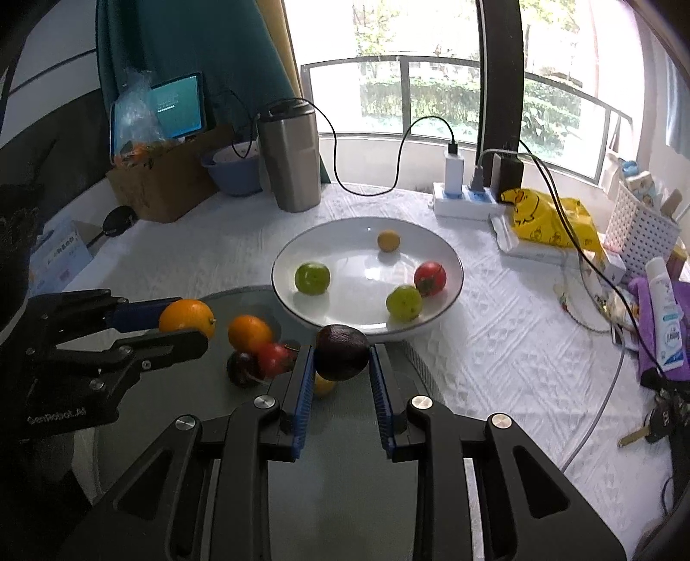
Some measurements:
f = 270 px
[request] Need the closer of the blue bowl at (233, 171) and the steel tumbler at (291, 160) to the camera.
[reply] steel tumbler
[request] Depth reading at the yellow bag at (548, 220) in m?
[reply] 0.232
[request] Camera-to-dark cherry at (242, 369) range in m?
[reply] 0.175
